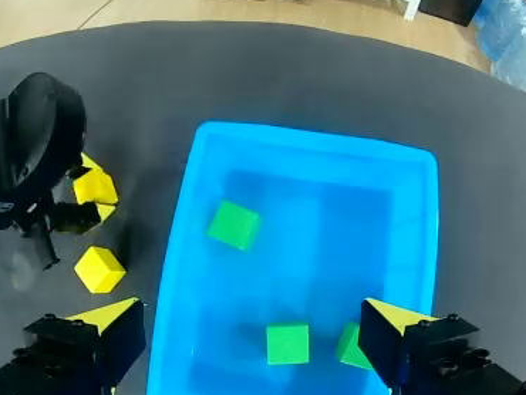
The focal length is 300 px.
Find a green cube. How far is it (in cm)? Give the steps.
Position in the image: (235, 223)
Edge pixels: (215, 217), (255, 234)
Apparent size = √((255 - 215)² + (234 - 217)²) = 43 px
Actual size ≈ 3.3 cm
Distance from the camera = focal length × actual size / apparent size = 300 × 3.3 / 43 = 23.0 cm
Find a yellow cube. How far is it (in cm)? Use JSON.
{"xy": [93, 186], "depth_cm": 24.5}
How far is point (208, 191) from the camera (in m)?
0.222
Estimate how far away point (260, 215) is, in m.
0.252
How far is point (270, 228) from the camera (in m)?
0.249
